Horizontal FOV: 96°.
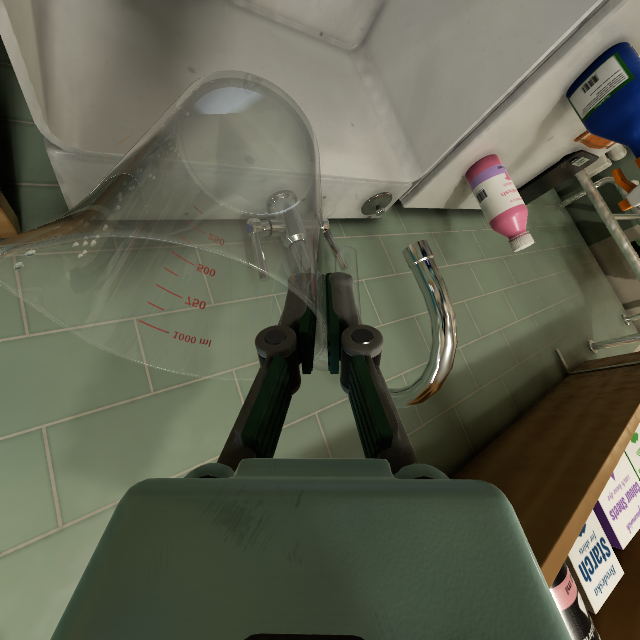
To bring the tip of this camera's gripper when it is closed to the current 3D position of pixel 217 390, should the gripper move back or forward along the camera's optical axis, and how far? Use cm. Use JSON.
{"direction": "forward", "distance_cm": 25.1}

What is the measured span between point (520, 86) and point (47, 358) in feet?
2.500

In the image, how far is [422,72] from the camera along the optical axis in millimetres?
510

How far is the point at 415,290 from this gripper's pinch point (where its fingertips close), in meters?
0.566

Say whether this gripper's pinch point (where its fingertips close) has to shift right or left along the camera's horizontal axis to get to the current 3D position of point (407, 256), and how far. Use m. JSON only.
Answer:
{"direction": "right", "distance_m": 0.085}

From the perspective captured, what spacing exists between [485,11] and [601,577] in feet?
2.625

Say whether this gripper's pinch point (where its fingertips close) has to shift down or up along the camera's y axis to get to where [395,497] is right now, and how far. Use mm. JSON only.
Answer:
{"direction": "down", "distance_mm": 36}

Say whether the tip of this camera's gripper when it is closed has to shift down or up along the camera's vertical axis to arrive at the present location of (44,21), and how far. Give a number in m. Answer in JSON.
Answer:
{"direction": "up", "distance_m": 0.305}

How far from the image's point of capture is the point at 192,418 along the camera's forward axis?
0.363m

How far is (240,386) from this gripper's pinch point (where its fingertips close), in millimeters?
306

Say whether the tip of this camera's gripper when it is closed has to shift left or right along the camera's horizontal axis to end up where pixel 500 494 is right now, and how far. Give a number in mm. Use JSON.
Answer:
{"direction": "right", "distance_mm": 31}

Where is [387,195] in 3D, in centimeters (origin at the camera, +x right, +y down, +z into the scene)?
(13.4, -24.7, 57.3)

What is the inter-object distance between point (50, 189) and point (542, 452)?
83.6cm

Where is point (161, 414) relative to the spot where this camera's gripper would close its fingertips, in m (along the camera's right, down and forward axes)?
(-0.192, 0.119, 0.213)

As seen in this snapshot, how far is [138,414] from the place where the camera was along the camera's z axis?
0.338 metres

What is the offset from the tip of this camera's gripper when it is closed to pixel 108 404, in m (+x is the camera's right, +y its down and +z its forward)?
(-0.241, 0.101, 0.192)

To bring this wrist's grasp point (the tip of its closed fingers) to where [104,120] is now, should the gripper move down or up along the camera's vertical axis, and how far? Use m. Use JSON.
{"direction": "up", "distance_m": 0.209}

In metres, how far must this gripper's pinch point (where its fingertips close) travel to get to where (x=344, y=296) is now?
0.018

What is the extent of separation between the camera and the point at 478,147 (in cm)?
55.5

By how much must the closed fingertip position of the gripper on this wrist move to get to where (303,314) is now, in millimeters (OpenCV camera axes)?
(-7, 3, -22)
